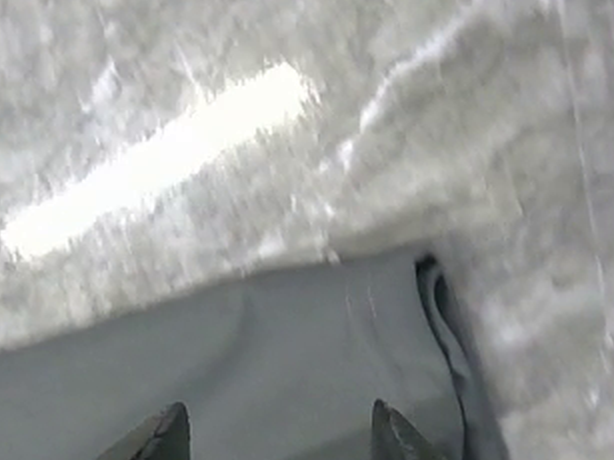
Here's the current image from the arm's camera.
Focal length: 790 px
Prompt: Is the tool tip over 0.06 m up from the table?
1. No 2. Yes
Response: 2. Yes

